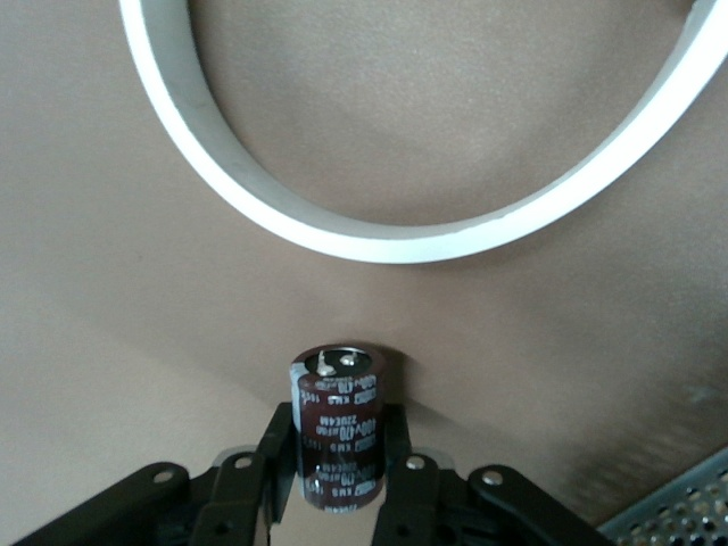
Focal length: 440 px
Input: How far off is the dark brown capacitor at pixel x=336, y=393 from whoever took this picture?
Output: About 130 mm
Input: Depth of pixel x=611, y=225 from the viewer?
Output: About 127 mm
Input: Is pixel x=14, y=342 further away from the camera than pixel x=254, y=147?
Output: Yes
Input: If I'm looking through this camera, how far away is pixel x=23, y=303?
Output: About 207 mm
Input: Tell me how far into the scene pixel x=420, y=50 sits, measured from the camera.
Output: About 131 mm
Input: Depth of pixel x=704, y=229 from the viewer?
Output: About 121 mm
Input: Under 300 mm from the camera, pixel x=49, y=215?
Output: Yes
